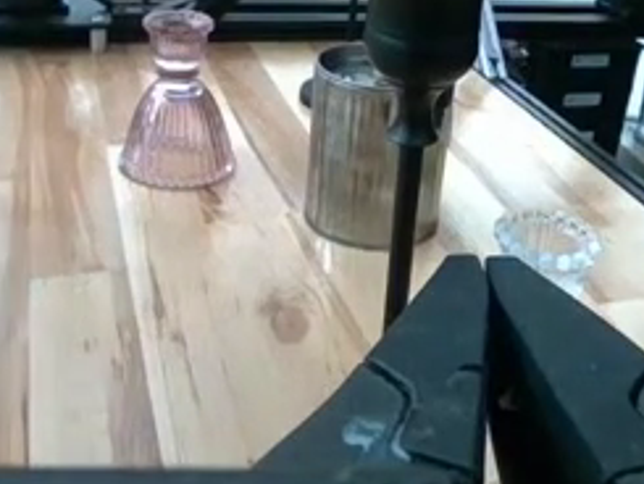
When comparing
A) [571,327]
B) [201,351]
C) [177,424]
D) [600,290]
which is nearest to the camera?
[571,327]

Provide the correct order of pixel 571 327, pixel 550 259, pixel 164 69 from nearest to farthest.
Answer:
pixel 571 327 → pixel 550 259 → pixel 164 69

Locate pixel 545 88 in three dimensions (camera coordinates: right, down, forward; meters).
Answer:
(0.229, -0.157, 0.844)

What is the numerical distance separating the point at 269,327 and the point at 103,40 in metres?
0.40

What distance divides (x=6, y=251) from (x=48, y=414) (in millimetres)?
128

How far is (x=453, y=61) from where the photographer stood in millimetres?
170

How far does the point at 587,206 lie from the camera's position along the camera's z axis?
532 millimetres

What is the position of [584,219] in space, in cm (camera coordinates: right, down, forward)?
(16.3, -1.4, 51.4)

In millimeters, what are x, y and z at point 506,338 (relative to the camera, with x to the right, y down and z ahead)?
(19, 10, 87)

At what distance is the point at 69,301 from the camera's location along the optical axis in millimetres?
414

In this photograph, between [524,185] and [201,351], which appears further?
[524,185]

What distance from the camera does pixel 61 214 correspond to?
48.1 cm

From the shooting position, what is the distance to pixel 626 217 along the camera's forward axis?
1.708 ft

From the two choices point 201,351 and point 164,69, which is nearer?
point 201,351

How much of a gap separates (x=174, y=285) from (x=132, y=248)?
0.04 metres

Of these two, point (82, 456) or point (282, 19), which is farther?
point (282, 19)

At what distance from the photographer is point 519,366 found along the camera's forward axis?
0.276 feet

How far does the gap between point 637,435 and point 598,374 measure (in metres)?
0.01

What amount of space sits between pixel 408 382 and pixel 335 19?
751mm

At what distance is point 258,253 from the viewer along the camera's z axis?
0.46 meters

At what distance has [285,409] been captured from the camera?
358 millimetres

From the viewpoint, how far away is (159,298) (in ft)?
1.38
